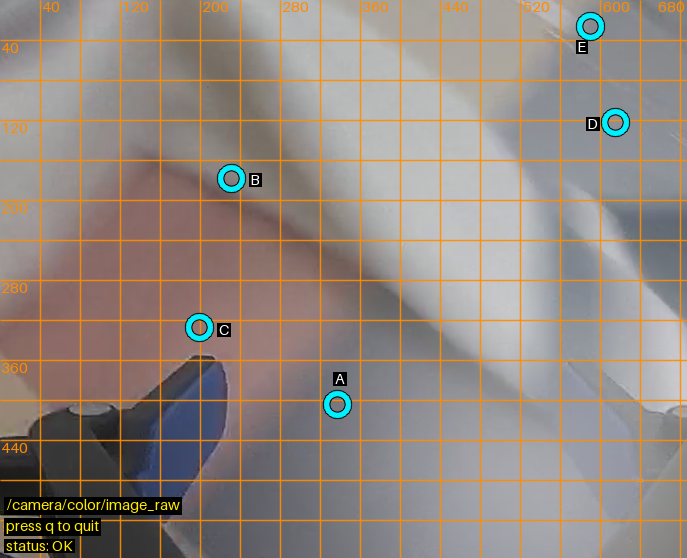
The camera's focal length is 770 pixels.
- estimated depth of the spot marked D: 0.426 metres
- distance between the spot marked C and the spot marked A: 0.057 metres
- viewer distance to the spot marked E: 0.478 metres
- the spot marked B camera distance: 0.303 metres
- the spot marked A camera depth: 0.278 metres
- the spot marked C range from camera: 0.277 metres
